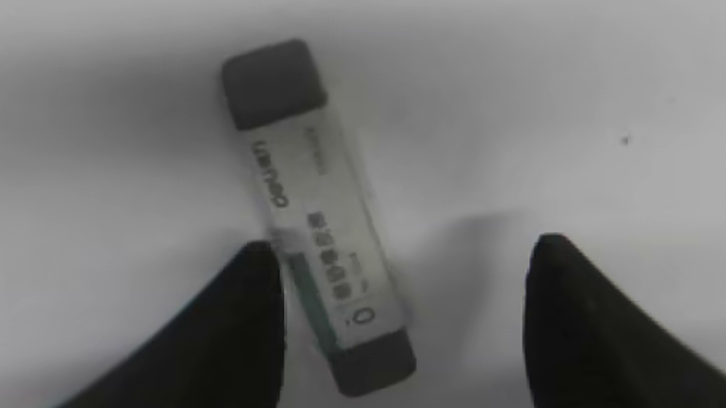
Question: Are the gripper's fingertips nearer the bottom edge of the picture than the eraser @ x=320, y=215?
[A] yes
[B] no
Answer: A

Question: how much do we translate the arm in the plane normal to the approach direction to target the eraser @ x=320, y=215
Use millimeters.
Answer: Left 14mm, up 15mm.

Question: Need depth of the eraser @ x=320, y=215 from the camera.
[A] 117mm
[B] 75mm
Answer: A

